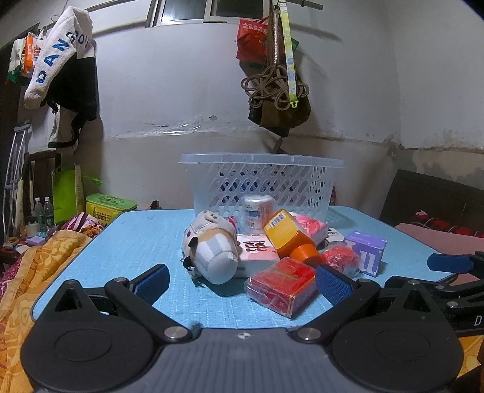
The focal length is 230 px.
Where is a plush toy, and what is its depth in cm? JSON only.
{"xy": [212, 248], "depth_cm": 20.1}
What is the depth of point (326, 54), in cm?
100.2
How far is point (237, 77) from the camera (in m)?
1.022
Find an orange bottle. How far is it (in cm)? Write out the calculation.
Pixel: (290, 236)
Edges: (278, 254), (305, 233)
Size in pixels = √((305 - 278)² + (254 - 233)²) = 34 px
Actual size ≈ 3.9 cm
Depth = focal length × actual size / size in pixels = 230 × 3.9 / 34 = 26.4 cm
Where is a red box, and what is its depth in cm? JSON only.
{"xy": [281, 287], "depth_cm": 18.6}
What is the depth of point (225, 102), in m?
1.055
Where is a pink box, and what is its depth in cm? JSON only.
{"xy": [257, 254], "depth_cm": 24.2}
